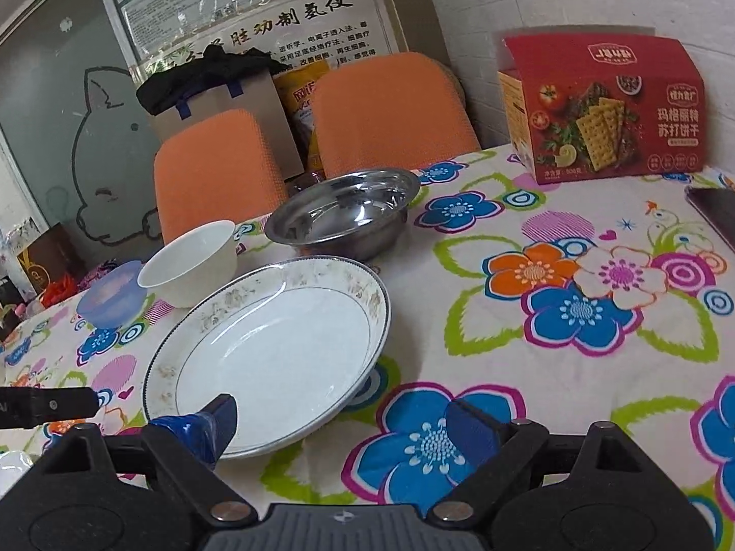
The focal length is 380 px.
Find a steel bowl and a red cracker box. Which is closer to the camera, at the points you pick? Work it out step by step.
Steel bowl: at (346, 214), depth ≈ 36.1 cm
Red cracker box: at (600, 105), depth ≈ 26.5 cm
Depths: 26.5 < 36.1
Closer to the camera: red cracker box
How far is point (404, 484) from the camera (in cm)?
16.2
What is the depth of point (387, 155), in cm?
83.9
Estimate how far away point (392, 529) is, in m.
0.052
